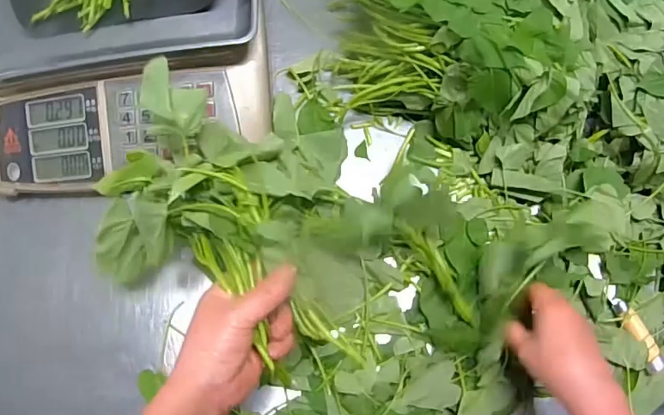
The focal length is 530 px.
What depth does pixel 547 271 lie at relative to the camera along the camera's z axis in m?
0.506

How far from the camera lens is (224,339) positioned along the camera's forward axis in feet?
1.129

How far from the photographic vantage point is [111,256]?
449mm

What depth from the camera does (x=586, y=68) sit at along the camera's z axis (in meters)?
0.488

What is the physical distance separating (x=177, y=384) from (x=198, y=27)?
330mm

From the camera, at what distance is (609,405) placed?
0.348 metres

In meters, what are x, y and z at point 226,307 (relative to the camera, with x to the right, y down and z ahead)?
(-0.073, 0.069, 0.356)

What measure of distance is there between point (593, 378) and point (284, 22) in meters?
0.504

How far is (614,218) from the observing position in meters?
0.490

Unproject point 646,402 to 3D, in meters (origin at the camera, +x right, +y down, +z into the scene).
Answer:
(0.348, 0.218, 0.484)

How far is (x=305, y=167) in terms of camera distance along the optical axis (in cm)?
53.0

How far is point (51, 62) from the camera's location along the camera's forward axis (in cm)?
47.7

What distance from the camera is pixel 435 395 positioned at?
45.6 cm

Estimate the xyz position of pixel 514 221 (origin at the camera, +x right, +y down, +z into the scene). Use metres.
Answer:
(0.193, 0.015, 0.537)
